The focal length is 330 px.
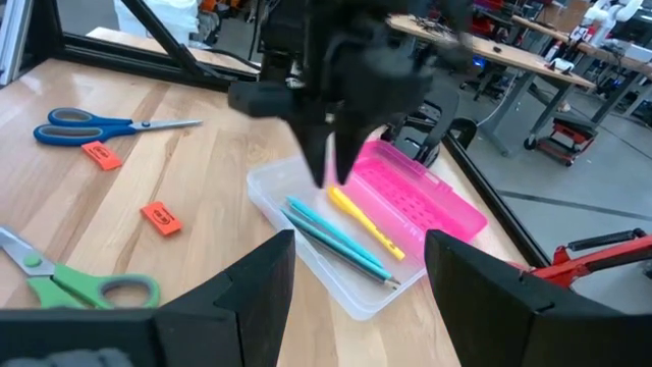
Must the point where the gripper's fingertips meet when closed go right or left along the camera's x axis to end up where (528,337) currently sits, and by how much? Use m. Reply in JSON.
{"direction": "right", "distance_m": 0.026}

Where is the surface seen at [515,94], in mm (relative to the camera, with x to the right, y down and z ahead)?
(1688, -813, 2931)

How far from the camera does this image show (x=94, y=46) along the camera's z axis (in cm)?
55.2

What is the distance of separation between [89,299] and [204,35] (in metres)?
2.953

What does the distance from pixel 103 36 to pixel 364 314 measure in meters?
0.689

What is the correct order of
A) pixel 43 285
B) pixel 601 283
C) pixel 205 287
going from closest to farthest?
pixel 205 287
pixel 43 285
pixel 601 283

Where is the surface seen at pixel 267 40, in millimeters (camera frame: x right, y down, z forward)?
(-100, -240, 545)

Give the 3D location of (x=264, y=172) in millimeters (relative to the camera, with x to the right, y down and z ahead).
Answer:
(-76, -15, 394)

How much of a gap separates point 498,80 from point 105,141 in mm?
4434

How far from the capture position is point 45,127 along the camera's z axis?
0.383m

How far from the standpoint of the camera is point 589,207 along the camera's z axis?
2.562m

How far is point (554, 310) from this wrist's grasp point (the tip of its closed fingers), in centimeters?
6.0

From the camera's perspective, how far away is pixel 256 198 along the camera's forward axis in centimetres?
37.9

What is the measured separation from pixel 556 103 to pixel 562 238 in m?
1.490

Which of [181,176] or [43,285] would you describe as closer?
[43,285]

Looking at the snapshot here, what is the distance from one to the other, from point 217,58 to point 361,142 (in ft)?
1.642

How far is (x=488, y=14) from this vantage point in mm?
3598

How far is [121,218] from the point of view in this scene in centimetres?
32.8

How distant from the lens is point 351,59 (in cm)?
24.7

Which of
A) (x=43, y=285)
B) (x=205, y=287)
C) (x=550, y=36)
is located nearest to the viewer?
(x=205, y=287)

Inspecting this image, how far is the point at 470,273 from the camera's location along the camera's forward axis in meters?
0.077

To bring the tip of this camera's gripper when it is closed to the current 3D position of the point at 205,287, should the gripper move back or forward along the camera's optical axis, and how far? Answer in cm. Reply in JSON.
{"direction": "back", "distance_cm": 4.3}

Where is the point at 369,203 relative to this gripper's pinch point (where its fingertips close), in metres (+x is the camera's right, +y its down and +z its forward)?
(0.042, 0.005, 0.309)

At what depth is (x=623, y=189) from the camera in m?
3.056

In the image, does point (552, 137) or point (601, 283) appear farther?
point (552, 137)

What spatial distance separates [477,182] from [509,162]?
2.609 meters

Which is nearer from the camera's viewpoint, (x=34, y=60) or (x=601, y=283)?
(x=34, y=60)
